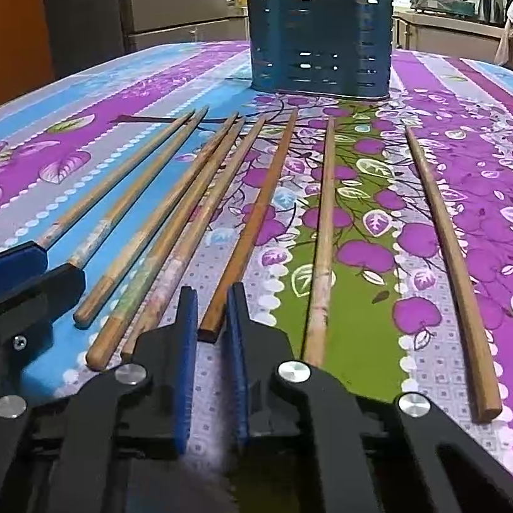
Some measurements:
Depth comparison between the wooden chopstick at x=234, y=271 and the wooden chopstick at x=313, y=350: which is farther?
The wooden chopstick at x=234, y=271.

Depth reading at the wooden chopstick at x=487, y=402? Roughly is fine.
0.08 m.

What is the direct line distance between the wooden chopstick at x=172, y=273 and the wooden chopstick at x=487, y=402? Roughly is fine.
0.12 m.

